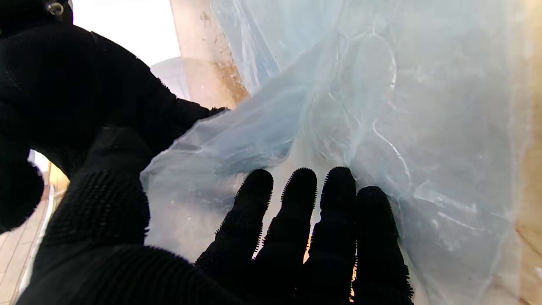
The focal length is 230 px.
**Where along the depth axis is the point at (358, 14), counting from the camera, in metres?**
The camera is separated from the point at (358, 14) by 0.106 m.

**What's farther from the viewpoint: the point at (402, 91) or the point at (163, 115)?**
In this photo, of the point at (402, 91) and the point at (163, 115), the more distant one is the point at (163, 115).

**What depth does the camera see the point at (372, 13) at, in metres?**
Measured from the camera, the point at (372, 13) is 0.100 m away.

**I'm trying to figure out if the point at (26, 245) or the point at (160, 138) is closer to the camera. Which?**
In the comparison between the point at (26, 245) and the point at (160, 138), the closer to the camera is the point at (160, 138).

**For this image, determine the depth of the point at (420, 95). (in metres)**
The z-distance from the camera to the point at (420, 95) is 0.091 m.

**Estimate, in the real 3D scene, the distance from the point at (372, 13) to the point at (402, 91). (in metres)**
distance from the point at (372, 13) to the point at (402, 91) is roughly 0.037 m

